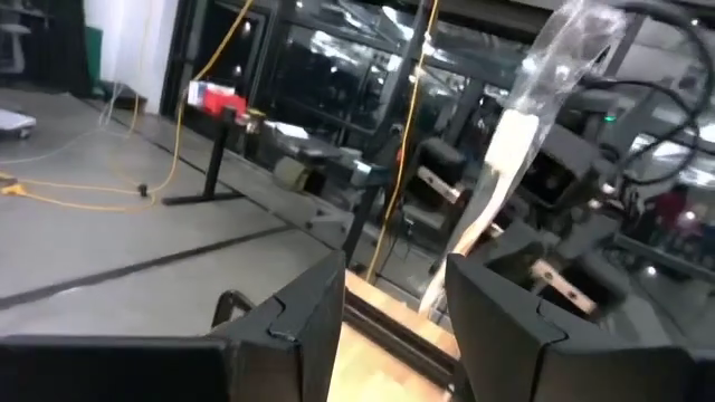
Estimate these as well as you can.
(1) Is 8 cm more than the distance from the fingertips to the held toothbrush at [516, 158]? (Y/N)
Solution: N
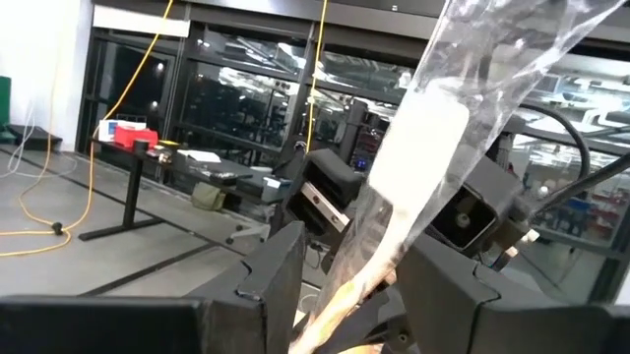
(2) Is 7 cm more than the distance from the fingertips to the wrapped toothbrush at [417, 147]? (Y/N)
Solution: Y
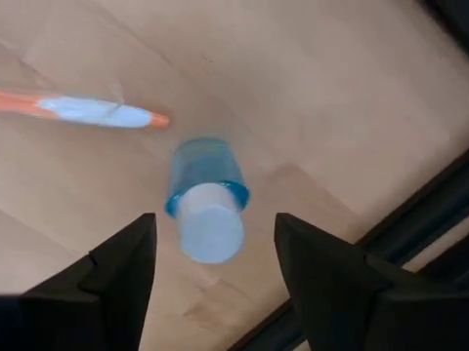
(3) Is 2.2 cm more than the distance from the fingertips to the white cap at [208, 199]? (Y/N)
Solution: Y
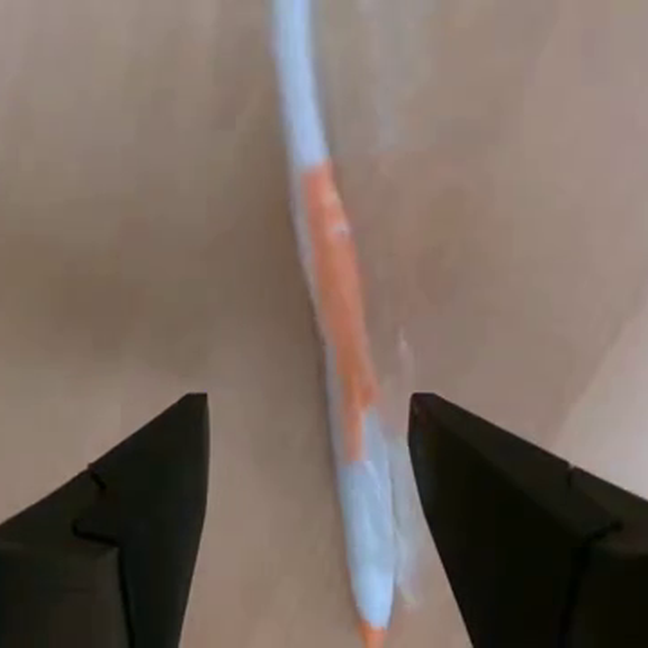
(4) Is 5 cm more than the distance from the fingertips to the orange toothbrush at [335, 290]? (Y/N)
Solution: Y
